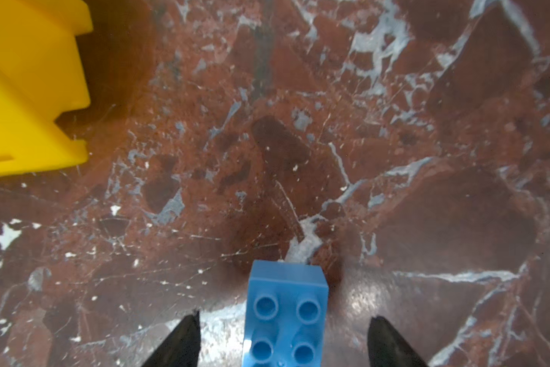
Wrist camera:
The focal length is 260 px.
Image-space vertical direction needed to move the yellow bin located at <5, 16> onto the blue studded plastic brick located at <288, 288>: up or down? Down
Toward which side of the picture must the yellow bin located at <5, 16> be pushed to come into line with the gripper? Right
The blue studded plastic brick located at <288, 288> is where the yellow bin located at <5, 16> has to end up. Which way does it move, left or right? Right
